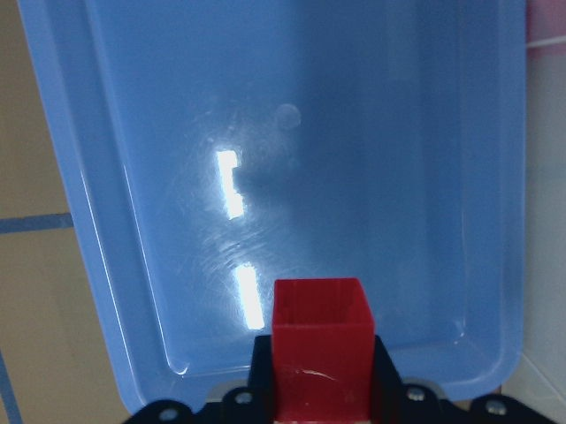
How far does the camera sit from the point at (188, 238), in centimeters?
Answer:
The camera is separated from the point at (188, 238) by 27.2 cm.
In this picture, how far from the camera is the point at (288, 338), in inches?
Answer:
The point at (288, 338) is at a depth of 5.2 in.
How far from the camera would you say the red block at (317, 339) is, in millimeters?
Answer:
Relative to the camera, the red block at (317, 339) sits at a depth of 131 mm.
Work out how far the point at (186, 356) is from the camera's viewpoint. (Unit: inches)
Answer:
The point at (186, 356) is at a depth of 11.5 in.
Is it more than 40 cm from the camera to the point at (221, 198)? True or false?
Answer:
false
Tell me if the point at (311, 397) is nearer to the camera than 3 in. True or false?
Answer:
false
